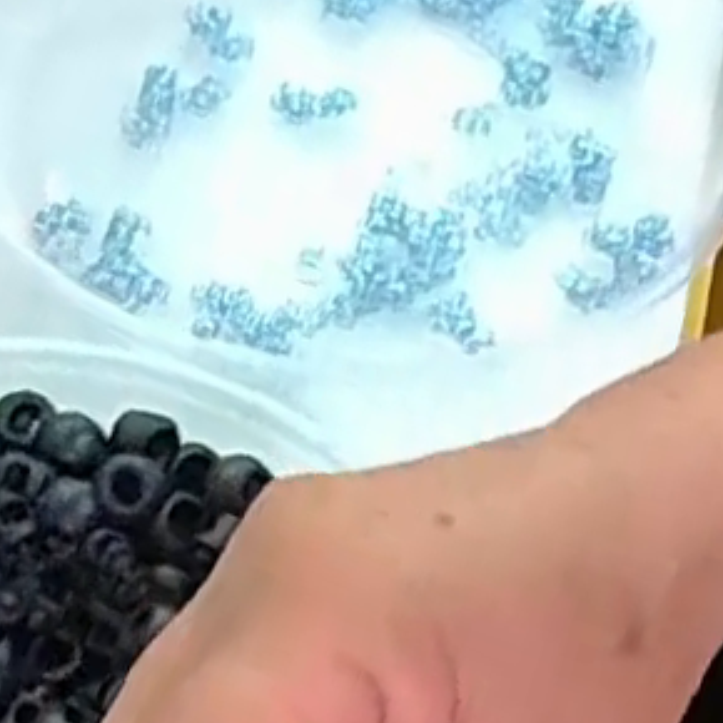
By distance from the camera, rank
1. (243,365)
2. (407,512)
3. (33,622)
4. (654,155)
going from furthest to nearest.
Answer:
(654,155) > (243,365) > (33,622) > (407,512)

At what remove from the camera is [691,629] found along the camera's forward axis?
8.75 inches

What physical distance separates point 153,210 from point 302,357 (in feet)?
0.218

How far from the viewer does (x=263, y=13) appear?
0.460 metres

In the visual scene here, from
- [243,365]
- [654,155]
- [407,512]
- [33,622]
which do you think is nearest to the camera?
[407,512]

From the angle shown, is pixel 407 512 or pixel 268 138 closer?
pixel 407 512

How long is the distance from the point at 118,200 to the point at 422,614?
238 millimetres

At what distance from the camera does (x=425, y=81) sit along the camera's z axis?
1.454 feet

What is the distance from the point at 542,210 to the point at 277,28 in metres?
0.113

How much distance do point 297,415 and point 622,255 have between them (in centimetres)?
10.7

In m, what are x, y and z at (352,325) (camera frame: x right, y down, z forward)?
(-0.002, -0.010, 0.385)

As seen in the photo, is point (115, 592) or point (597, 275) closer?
point (115, 592)

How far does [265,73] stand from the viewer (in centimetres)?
44.0

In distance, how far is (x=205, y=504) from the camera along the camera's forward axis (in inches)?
12.38

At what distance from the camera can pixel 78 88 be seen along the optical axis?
42.5cm

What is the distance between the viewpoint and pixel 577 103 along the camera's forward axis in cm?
44.3

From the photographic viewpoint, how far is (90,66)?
431 millimetres

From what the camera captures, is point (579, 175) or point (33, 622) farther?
point (579, 175)

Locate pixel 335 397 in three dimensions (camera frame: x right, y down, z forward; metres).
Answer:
(-0.007, 0.009, 0.374)

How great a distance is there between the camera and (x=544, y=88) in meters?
0.445

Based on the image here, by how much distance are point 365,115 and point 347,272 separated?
64 mm

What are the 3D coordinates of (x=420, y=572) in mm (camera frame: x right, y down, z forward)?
(8, 29, 197)

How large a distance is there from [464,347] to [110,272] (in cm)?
10.1
